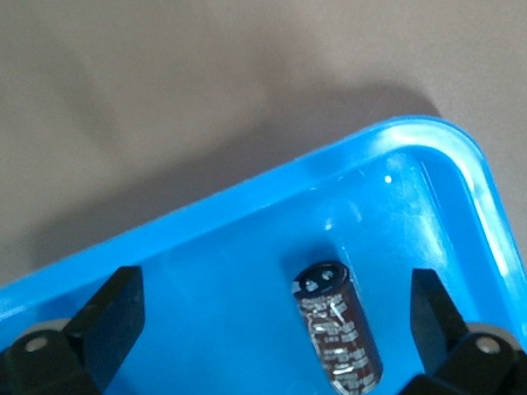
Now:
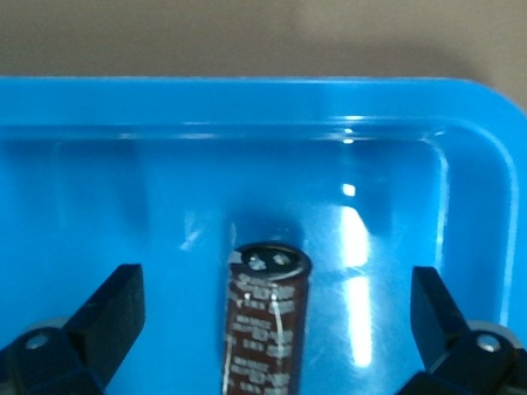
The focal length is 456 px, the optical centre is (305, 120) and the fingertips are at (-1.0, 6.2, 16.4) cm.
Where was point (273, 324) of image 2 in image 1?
[338, 321]
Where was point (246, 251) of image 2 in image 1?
[301, 278]
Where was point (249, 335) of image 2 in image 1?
[326, 334]
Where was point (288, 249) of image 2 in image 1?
[328, 263]
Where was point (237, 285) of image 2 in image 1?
[303, 307]
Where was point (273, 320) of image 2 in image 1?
[337, 319]
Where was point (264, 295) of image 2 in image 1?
[323, 307]
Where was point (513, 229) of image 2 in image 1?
[481, 215]
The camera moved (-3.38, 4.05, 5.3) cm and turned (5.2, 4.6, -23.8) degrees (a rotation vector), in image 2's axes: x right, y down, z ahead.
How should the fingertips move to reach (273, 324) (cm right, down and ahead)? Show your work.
Same point in image 1: (338, 321)
Lens distortion: small
With the camera's turn undone = (338, 321) rotated by (-5.2, -4.6, 23.8) degrees = (206, 361)
Parallax in x = 206 − 273 = -67 px
Pixels from centre = 206 − 305 = -99 px
Depth = (focal length × move right − pixels from centre × move ahead) / parallax = (456 × (-3.38) − (-99) × 5.3) / (-67) = (-1541.28 − (-524.7)) / (-67) = -1016.58 / (-67) = 15.2 cm
Right of the camera = (x − centre x) × depth / focal length = (273 − 305) × 15.2 / 456 = -1.1 cm
Down from the camera = (y − centre y) × depth / focal length = (324 − 120) × 15.2 / 456 = 6.8 cm
From the fingertips = (right, down, depth) − fingertips = (-1.1, 6.8, 15.2) − (-1.0, 6.2, 16.4) = (-0.1, 0.6, -1.2) cm
Would the fingertips close on that exact spot? yes
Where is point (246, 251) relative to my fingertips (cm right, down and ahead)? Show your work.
Same point in image 1: (301, 278)
Lens distortion: small
With the camera's turn undone = (301, 278) rotated by (-5.2, -4.6, 23.8) degrees = (189, 303)
Parallax in x = 189 − 246 = -57 px
Pixels from centre = 189 − 305 = -116 px
Depth = (focal length × move right − pixels from centre × move ahead) / parallax = (456 × (-3.38) − (-116) × 5.3) / (-57) = (-1541.28 − (-614.8)) / (-57) = -926.48 / (-57) = 16.3 cm
Right of the camera = (x − centre x) × depth / focal length = (246 − 305) × 16.3 / 456 = -2.1 cm
Down from the camera = (y − centre y) × depth / focal length = (251 − 120) × 16.3 / 456 = 4.7 cm
From the fingertips = (right, down, depth) − fingertips = (-2.1, 4.7, 16.3) − (-1.0, 6.2, 16.4) = (-1.1, -1.5, -0.1) cm
Would the fingertips close on that exact spot? maybe
